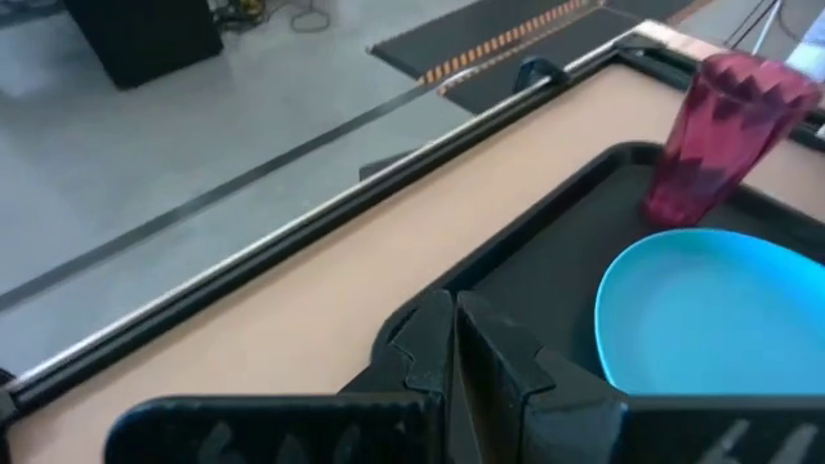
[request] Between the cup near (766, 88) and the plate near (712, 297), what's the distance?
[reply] About 187 millimeters, straight-line.
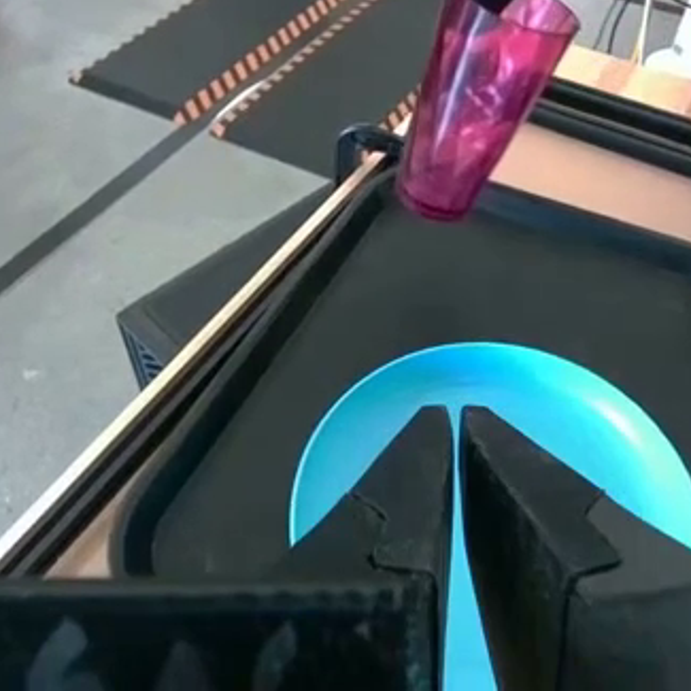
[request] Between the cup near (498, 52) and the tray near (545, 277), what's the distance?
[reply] About 228 millimeters, straight-line.
